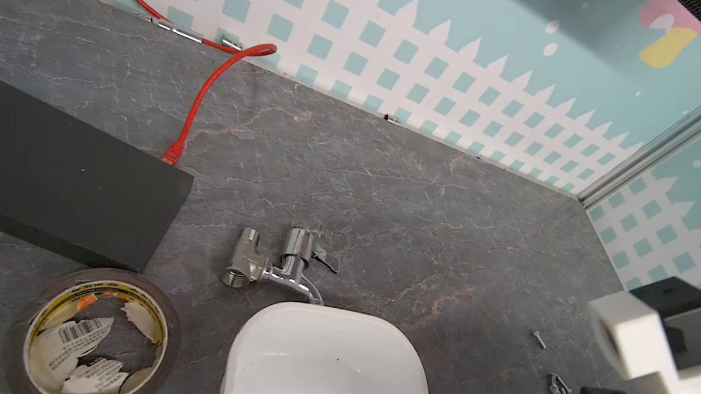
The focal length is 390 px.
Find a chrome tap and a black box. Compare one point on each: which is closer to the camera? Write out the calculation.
Chrome tap: at (250, 268), depth ~ 34.1 cm
Black box: at (11, 164), depth ~ 28.2 cm
Compare the depths: 28.2 < 34.1
Closer: black box
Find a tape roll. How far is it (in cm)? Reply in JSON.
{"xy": [104, 283], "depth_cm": 27.9}
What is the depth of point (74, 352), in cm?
25.3
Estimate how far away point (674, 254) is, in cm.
80.7
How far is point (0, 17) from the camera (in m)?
0.366
